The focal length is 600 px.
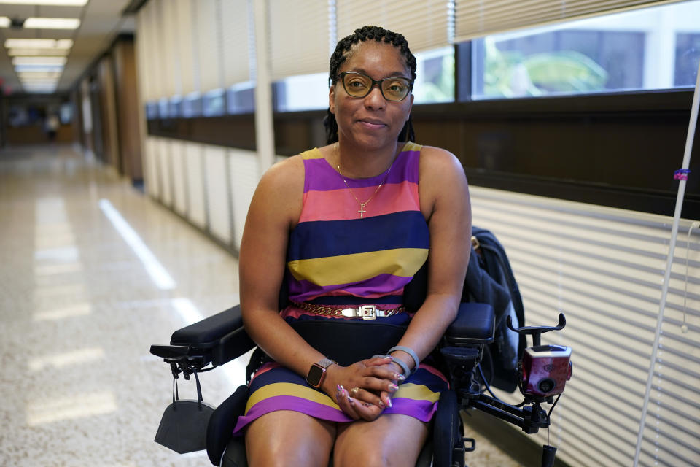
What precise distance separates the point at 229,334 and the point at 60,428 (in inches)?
59.3

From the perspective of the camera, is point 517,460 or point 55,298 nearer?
point 517,460

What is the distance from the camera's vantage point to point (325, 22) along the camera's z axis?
3459mm

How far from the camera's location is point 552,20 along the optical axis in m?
1.94

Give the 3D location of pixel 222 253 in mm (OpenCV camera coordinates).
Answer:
(-1217, 191, 5750)

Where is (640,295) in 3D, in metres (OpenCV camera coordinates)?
(0.83, 0.18, 1.73)

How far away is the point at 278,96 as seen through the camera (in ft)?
14.8

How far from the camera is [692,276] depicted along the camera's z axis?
155 cm

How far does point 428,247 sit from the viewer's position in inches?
61.1

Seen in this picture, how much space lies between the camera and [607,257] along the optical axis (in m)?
1.84

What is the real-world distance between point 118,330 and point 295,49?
2.10m

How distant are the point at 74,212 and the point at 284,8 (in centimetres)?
588

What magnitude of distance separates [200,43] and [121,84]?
7.26 metres

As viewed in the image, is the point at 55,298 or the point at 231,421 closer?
the point at 231,421

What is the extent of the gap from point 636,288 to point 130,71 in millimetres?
12274

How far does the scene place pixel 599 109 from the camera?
5.84ft

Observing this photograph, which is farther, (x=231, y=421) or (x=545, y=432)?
(x=545, y=432)

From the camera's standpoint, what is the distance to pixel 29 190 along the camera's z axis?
11.6 metres

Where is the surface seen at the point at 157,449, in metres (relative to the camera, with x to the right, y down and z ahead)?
(-0.75, 0.84, 2.36)

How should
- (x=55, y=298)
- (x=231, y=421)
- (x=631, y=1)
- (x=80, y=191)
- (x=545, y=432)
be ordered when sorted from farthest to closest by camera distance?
(x=80, y=191) > (x=55, y=298) > (x=545, y=432) > (x=631, y=1) > (x=231, y=421)

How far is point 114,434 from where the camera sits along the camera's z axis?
2482 mm

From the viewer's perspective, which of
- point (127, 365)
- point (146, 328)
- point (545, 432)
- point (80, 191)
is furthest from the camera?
point (80, 191)

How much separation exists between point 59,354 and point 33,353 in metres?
0.17
